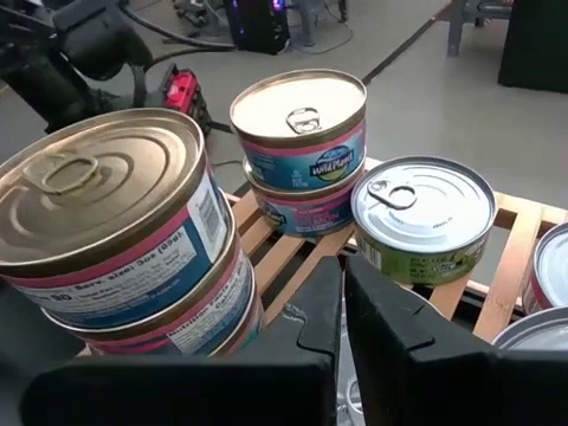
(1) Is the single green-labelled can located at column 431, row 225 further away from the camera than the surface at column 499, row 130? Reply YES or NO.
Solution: NO.
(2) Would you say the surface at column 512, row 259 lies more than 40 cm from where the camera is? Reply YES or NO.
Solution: NO.
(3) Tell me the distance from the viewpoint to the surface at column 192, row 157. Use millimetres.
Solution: 143 mm.
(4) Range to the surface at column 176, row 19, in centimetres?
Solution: 419.1 cm.
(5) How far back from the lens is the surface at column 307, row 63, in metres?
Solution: 3.089 m.
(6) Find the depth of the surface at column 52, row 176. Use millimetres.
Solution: 153 mm.
